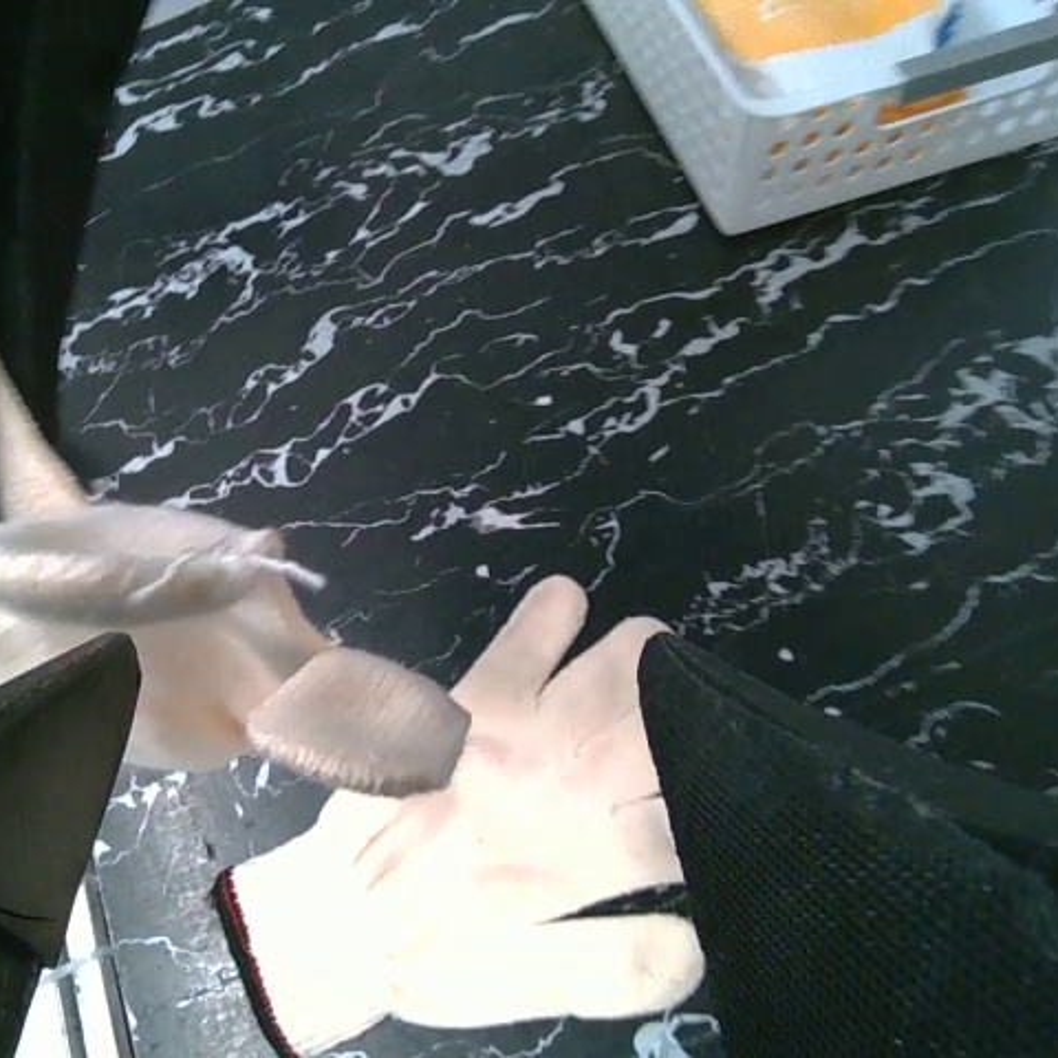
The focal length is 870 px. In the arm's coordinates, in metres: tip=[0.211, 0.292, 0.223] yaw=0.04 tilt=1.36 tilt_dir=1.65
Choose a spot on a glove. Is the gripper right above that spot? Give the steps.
Glove: at (413, 909)
Where the gripper would land: (487, 840)
Gap right in the picture ≈ -0.028 m
Gap up in the picture ≈ -0.024 m
Picture right, in the arm's axes = (cos(yaw), sin(yaw)) = (cos(0.04), sin(0.04)) = (0.999, 0.040)
Picture up, in the arm's axes = (-sin(yaw), cos(yaw)) = (-0.040, 0.999)
Move = gap right * picture right + gap up * picture up = -0.028 * (0.999, 0.040) + (-0.024) * (-0.040, 0.999) = (-0.027, -0.025) m
Goal = tip + move = (0.211, 0.292) + (-0.027, -0.025) = (0.184, 0.267) m
Distance to move = sqrt((-0.027)^2 + (-0.025)^2) = 0.037 m
Lined up (within 0.02 m)? 0.037 >= 0.02, so no
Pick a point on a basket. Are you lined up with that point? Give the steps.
Basket: at (765, 159)
Where the gripper would land: (487, 840)
Gap right in the picture ≈ 0.141 m
Gap up in the picture ≈ 0.277 m
Picture right, in the arm's axes = (cos(yaw), sin(yaw)) = (cos(0.04), sin(0.04)) = (0.999, 0.040)
Picture up, in the arm's axes = (-sin(yaw), cos(yaw)) = (-0.040, 0.999)
Move = gap right * picture right + gap up * picture up = 0.141 * (0.999, 0.040) + 0.277 * (-0.040, 0.999) = (0.130, 0.282) m
Goal = tip + move = (0.211, 0.292) + (0.130, 0.282) = (0.341, 0.574) m
Distance to move = sqrt(0.130^2 + 0.282^2) = 0.311 m
Lined up (within 0.02 m)? 0.311 >= 0.02, so no
